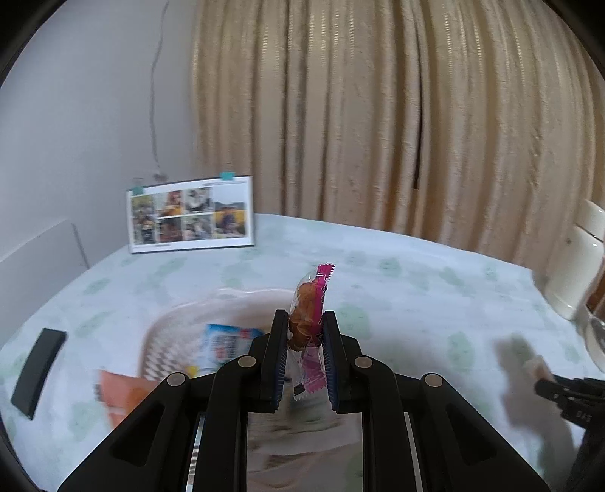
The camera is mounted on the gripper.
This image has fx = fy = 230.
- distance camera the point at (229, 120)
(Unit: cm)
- 92.2 centimetres.
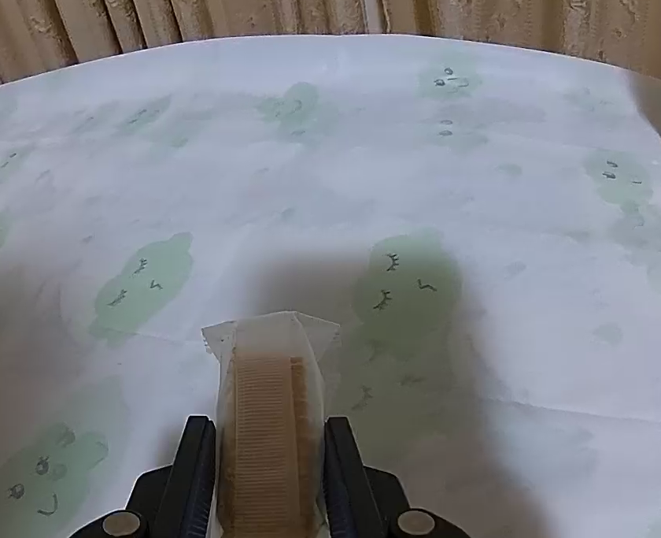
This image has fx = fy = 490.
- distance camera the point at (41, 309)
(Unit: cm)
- 21.4 centimetres.
